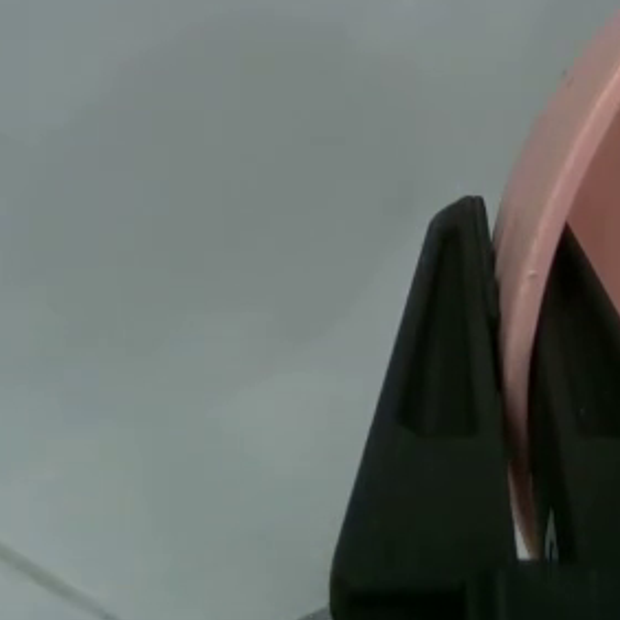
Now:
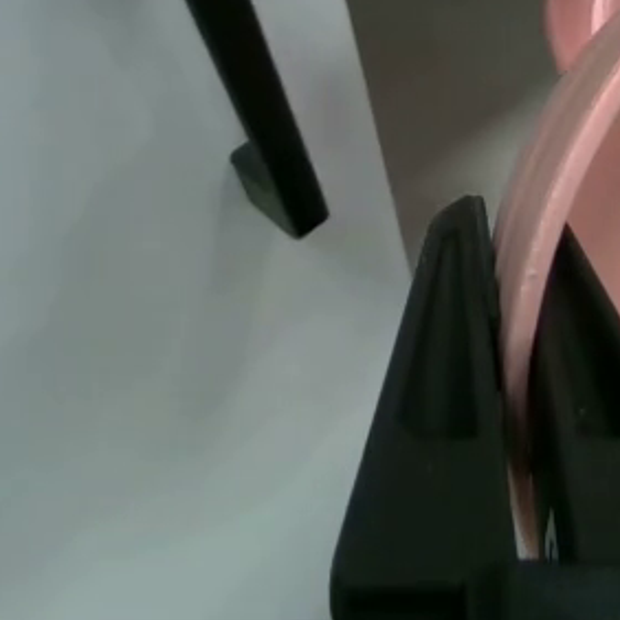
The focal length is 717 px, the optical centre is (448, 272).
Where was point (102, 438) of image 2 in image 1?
[502, 119]
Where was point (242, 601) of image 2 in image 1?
hidden
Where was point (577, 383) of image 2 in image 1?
on the gripper
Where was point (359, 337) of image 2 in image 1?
out of view
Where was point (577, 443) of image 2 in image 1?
on the gripper
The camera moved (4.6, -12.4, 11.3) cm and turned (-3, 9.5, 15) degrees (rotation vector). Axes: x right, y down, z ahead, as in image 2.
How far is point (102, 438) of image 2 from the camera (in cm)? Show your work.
Same point in image 1: (502, 119)
Lens distortion: small
With the camera's turn undone = (502, 119) rotated by (3, -9.5, -15) degrees = (337, 85)
Parallax in y = 85 − 438 = -353 px
Pixels from centre = 85 − 272 = -187 px
Depth = (focal length × move down − pixels from centre × move ahead) ÷ parallax = (717 × (-12.4) − (-187) × 11.3) ÷ (-353) = (-8890.8 − (-2113.1)) ÷ (-353) = -6777.7 ÷ (-353) = 19.2 cm
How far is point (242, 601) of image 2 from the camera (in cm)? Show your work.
Same point in image 1: hidden, so can't triangulate
Depth by eye ≈ 30.1 cm
